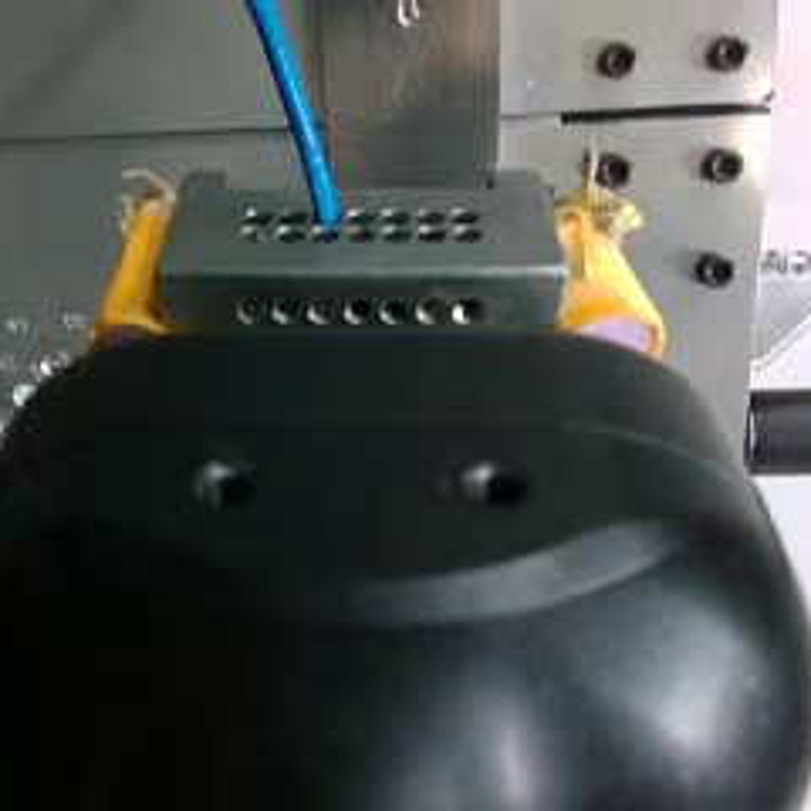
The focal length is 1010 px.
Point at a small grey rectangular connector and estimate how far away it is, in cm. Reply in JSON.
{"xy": [440, 258], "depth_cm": 12.0}
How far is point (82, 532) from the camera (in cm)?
7.5
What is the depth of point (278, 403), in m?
0.085
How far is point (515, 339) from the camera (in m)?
0.091
